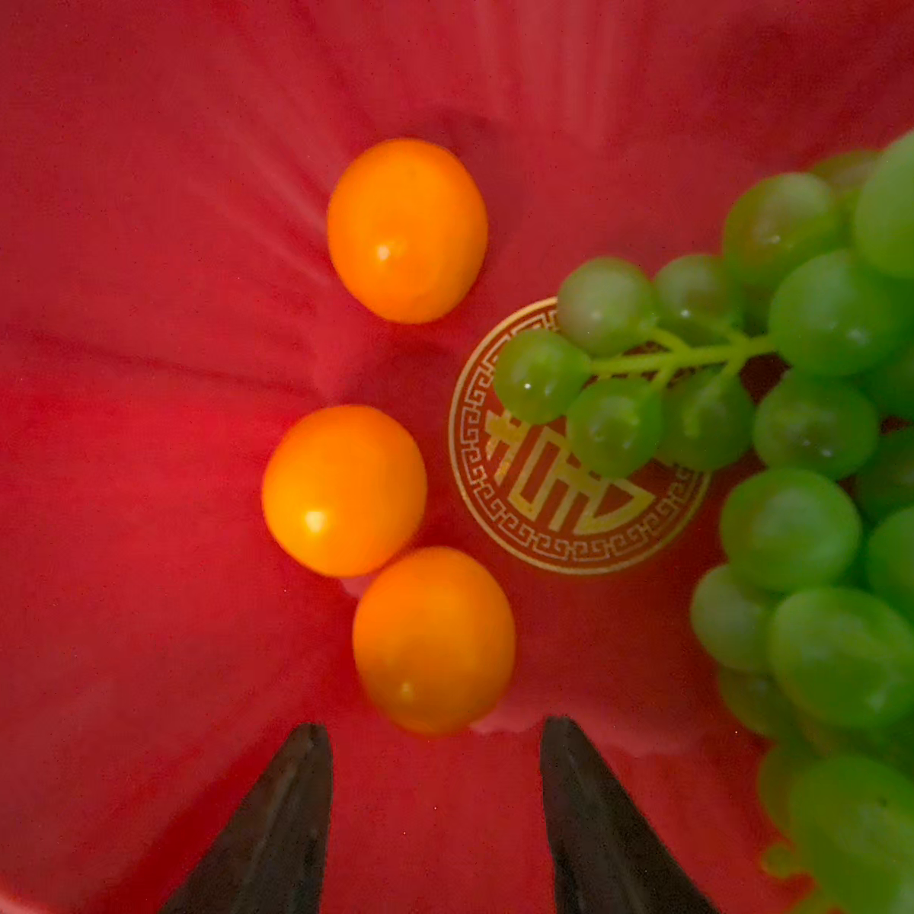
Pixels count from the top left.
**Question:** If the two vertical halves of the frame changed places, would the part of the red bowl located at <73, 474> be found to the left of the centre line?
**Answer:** no

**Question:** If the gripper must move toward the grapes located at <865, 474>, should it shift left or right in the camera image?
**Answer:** right

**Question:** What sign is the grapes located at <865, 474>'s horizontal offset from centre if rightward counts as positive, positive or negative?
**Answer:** positive

